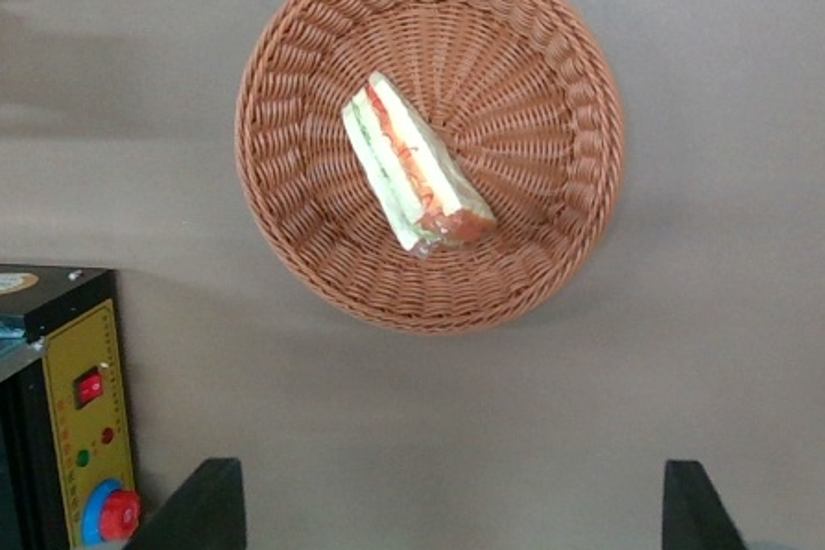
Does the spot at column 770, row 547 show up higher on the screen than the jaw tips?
No.
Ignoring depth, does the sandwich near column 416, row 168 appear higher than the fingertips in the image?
Yes.
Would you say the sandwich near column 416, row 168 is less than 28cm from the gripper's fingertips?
No.
